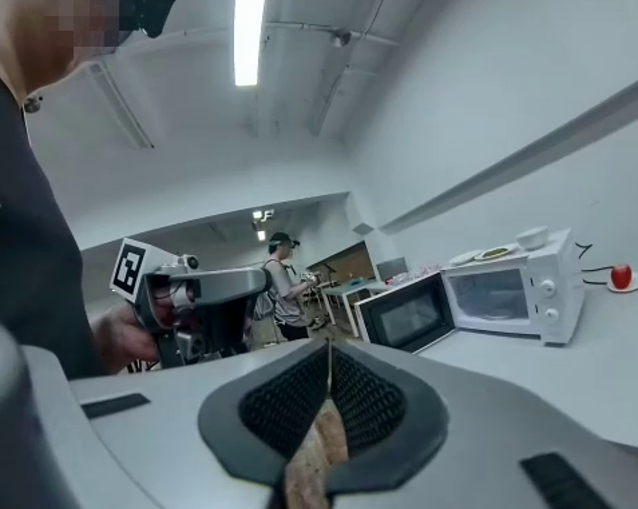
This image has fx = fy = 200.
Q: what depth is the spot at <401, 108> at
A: ~66.7 inches
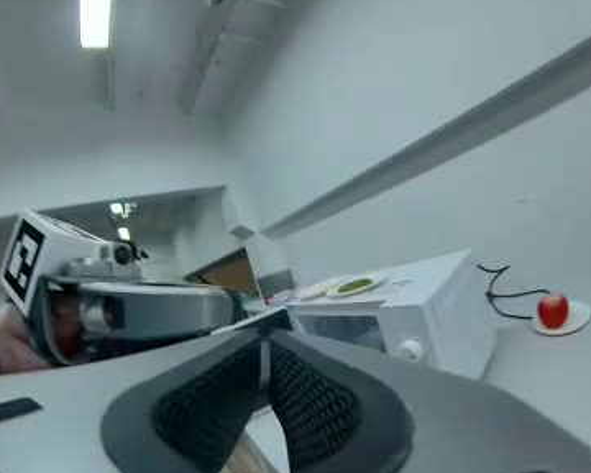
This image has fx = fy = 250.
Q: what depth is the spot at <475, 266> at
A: ~20.4 inches
